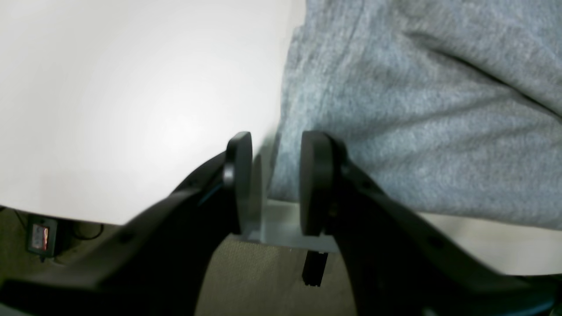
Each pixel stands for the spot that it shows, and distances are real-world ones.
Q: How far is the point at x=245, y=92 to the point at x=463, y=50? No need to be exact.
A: 6 inches
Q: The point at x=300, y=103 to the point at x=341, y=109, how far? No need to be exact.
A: 1 inch
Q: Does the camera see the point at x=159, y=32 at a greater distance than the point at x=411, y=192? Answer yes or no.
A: no
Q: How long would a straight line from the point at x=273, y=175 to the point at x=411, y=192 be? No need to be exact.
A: 4 inches
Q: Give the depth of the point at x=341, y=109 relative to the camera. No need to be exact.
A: 6 inches
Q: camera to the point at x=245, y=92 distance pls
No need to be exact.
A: 6 inches
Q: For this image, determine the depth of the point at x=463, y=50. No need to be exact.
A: 6 inches
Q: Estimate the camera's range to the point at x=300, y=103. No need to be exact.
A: 6 inches
